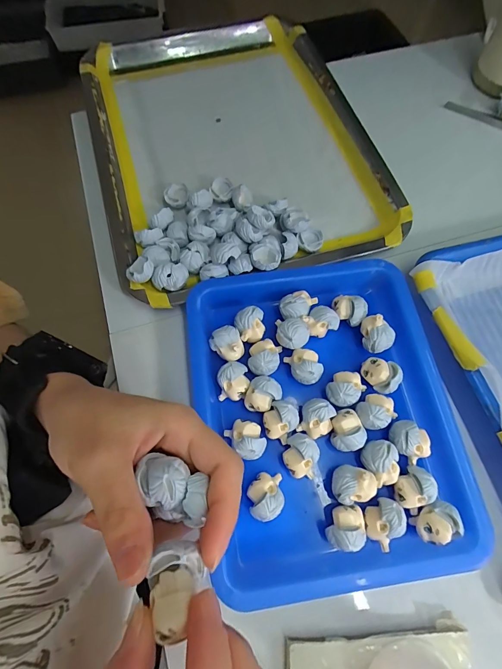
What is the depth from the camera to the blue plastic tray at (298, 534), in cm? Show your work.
Opposite edges: (300, 269), (359, 591)
Real span across the line of sight ≈ 23.6 cm
Apparent span = √((359 - 300)² + (591 - 269)²) = 327 px
Focal length ≈ 340 px
Distance from the camera = focal length × real span / apparent span = 340 × 23.6 / 327 = 24.5 cm
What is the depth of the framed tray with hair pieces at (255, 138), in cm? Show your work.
Opposite edges: (112, 253), (404, 194)
Real span across the line of sight ≈ 30.4 cm
Apparent span = √((404 - 112)² + (253 - 194)²) = 298 px
Distance from the camera = focal length × real span / apparent span = 340 × 30.4 / 298 = 34.7 cm
